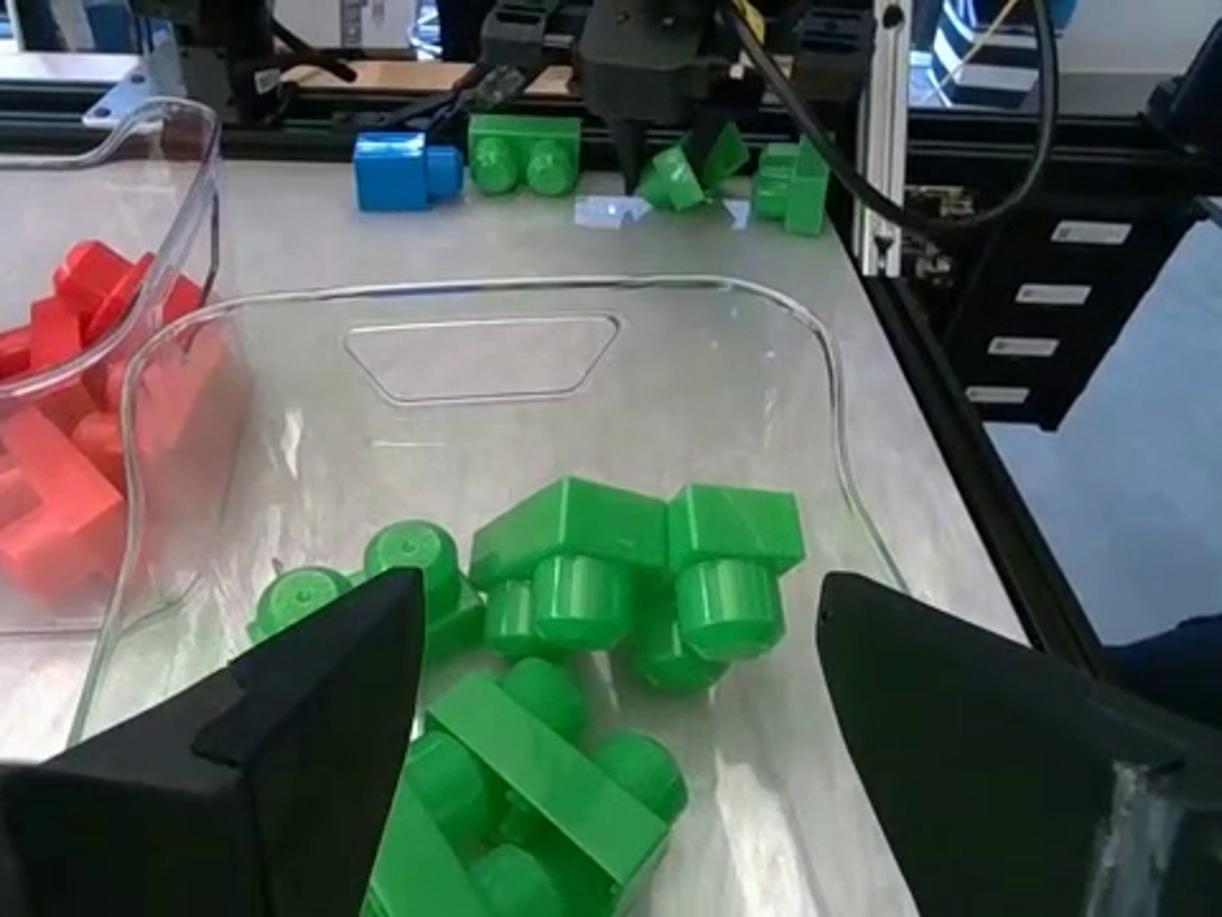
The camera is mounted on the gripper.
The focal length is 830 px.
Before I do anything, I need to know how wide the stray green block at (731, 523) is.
Best guess: 3.1 cm.
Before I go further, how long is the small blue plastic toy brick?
I make the small blue plastic toy brick about 5.9 cm.
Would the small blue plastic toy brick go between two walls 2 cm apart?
No.
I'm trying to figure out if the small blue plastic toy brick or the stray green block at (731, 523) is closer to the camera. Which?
The stray green block is nearer the lens.
